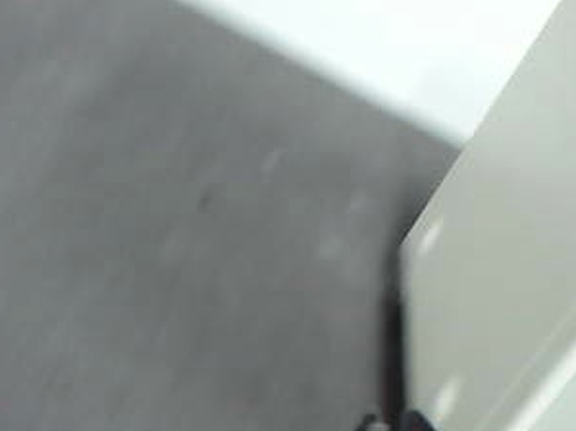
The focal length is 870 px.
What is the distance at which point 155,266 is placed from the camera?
0.428m

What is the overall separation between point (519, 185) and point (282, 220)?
0.187 meters

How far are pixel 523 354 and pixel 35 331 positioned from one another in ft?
0.624

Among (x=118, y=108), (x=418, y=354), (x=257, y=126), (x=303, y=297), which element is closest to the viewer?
(x=418, y=354)

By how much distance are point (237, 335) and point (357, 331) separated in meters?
0.075

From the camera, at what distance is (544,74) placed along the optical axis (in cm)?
38.8

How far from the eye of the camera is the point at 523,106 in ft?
1.308

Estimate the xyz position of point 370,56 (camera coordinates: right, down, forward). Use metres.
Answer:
(0.070, -0.134, 0.737)

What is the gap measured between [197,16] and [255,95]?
0.113m

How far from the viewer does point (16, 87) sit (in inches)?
19.98

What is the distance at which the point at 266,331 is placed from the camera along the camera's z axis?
0.424m

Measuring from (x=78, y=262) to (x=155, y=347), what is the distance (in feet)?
0.185

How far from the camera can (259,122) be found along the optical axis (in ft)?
2.012

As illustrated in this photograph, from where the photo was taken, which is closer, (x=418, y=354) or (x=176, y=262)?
(x=418, y=354)

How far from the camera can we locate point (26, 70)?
529mm

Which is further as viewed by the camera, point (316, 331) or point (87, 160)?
point (87, 160)

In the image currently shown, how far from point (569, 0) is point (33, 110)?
0.944ft

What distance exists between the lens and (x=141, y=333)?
0.385m

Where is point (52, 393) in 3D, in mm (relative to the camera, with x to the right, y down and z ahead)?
(-86, 66, 338)

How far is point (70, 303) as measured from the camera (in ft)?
1.253

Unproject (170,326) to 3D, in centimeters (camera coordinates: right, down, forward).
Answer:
(-5.2, 4.9, 39.8)

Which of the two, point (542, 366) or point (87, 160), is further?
point (87, 160)

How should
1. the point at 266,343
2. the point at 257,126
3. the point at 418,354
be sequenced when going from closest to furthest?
the point at 418,354, the point at 266,343, the point at 257,126
